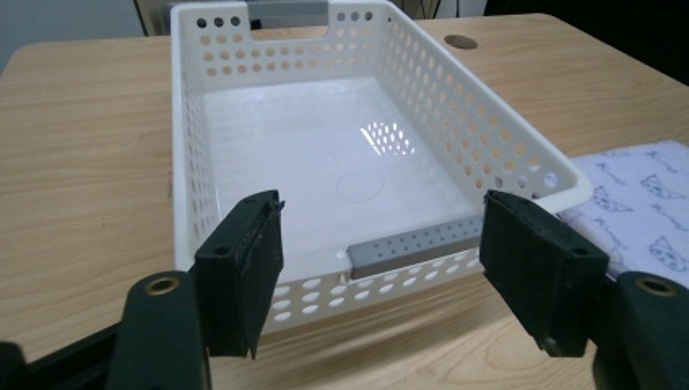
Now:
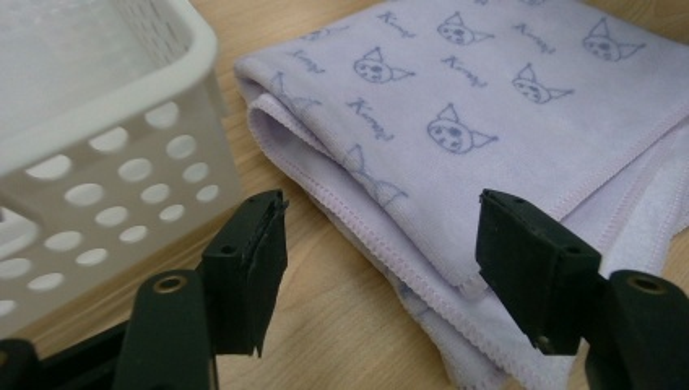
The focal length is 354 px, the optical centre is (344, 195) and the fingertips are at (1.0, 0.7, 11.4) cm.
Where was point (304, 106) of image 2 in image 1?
[574, 215]
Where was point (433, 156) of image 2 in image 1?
[657, 267]
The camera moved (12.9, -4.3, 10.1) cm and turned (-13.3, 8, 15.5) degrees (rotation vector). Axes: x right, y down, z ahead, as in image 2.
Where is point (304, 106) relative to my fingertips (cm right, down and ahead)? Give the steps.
In image 1: (574, 215)
Lens distortion: small
Corrected for the turn = (574, 215) rotated by (13.3, -8, -15.5) degrees = (502, 81)
Disparity in x = 502 - 304 = 198 px
Pixels from centre = 502 - 344 = 158 px
Depth = (focal length * move right - pixels from centre * move ahead) / disparity = (354 * 12.9 - 158 * 10.1) / 198 = (4566.6 - 1595.8) / 198 = 2970.8 / 198 = 15.0 cm
Right of the camera = (x - centre x) * depth / focal length = (304 - 344) * 15.0 / 354 = -1.7 cm
Down from the camera = (y - centre y) * depth / focal length = (106 - 195) * 15.0 / 354 = -3.8 cm
Offset = (right, down, depth) - fingertips = (-1.7, -3.8, 15.0) - (1.0, 0.7, 11.4) = (-2.7, -4.5, 3.6) cm
Between the fingers? no
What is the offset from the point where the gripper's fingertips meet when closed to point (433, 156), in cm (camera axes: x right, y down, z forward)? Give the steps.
In image 1: (657, 267)
Lens distortion: small
Corrected for the turn = (657, 267) rotated by (13.3, -8, -15.5) degrees = (577, 110)
Disparity in x = 577 - 433 = 144 px
Pixels from centre = 577 - 344 = 233 px
Depth = (focal length * move right - pixels from centre * move ahead) / disparity = (354 * 12.9 - 233 * 10.1) / 144 = (4566.6 - 2353.3) / 144 = 2213.3 / 144 = 15.4 cm
Right of the camera = (x - centre x) * depth / focal length = (433 - 344) * 15.4 / 354 = 3.9 cm
Down from the camera = (y - centre y) * depth / focal length = (156 - 195) * 15.4 / 354 = -1.7 cm
Offset = (right, down, depth) - fingertips = (3.9, -1.7, 15.4) - (1.0, 0.7, 11.4) = (2.9, -2.4, 4.0) cm
Between the fingers? no
